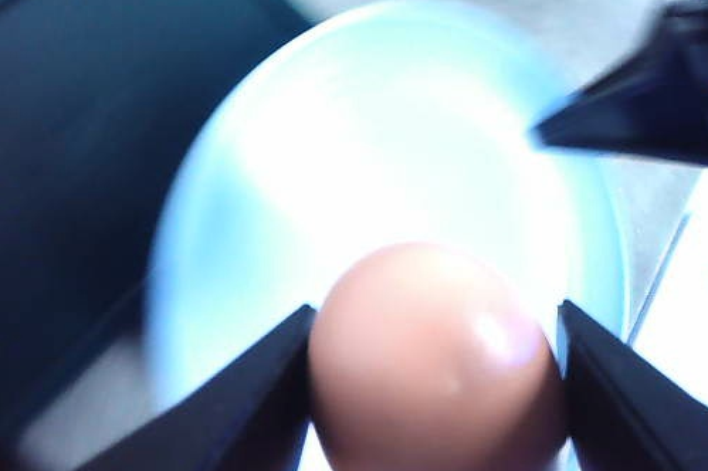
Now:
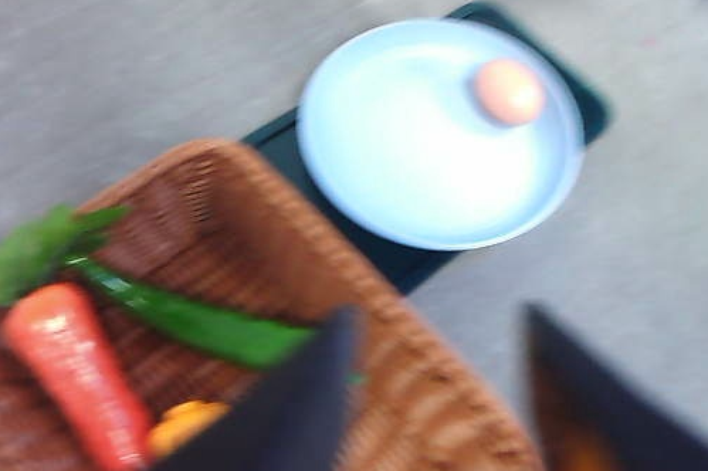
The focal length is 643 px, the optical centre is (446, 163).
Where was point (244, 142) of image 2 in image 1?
out of view
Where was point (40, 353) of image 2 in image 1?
out of view
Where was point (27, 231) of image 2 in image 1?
out of view
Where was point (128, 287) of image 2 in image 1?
out of view
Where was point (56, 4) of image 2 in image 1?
out of view
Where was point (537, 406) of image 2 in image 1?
on the gripper
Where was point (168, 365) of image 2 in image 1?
out of view
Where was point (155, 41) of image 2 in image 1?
out of view
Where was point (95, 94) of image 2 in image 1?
out of view
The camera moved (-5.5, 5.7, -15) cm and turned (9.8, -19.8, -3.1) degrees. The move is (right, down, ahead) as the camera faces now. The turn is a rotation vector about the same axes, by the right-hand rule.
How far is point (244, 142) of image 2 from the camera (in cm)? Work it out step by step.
Match in image 1: out of view, so can't triangulate
Depth ~ 47.2 cm
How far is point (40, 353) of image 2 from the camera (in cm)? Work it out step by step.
Match in image 1: out of view, so can't triangulate
Depth ~ 33.1 cm
